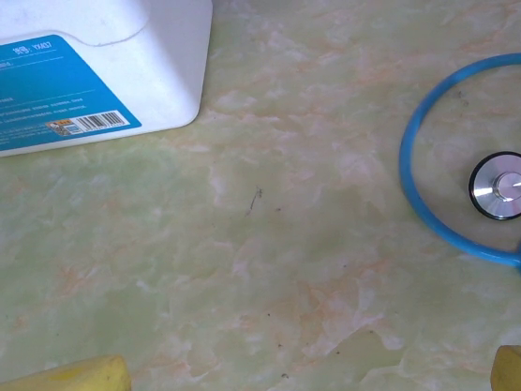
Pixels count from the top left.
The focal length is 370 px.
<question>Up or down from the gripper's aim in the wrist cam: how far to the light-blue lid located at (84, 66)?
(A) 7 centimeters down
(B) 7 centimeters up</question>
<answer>B</answer>
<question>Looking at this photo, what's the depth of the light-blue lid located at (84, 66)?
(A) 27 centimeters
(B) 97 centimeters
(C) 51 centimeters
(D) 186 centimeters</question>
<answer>A</answer>
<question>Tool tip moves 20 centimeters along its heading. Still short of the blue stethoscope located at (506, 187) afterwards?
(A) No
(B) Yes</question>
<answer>A</answer>
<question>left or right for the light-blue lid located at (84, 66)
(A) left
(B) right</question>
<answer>A</answer>
